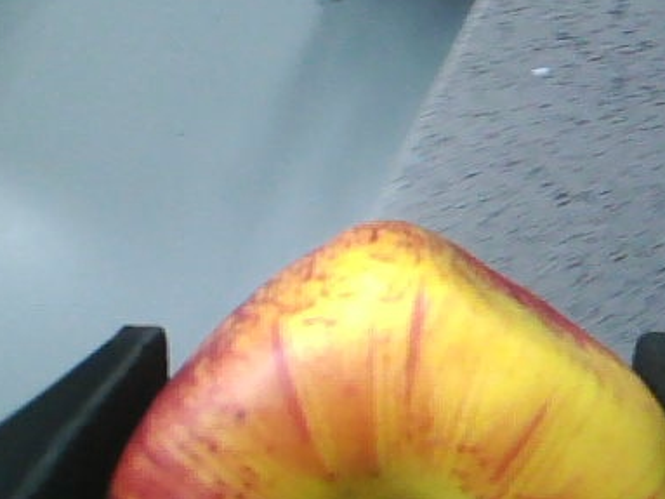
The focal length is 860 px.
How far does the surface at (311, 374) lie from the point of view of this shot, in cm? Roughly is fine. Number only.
9
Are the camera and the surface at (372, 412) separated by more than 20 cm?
no
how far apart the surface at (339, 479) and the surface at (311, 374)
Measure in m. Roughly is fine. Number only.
0.01
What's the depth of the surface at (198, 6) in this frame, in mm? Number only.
1378
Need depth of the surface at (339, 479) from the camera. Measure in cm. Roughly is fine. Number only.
9
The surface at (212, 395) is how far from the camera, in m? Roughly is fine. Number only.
0.10
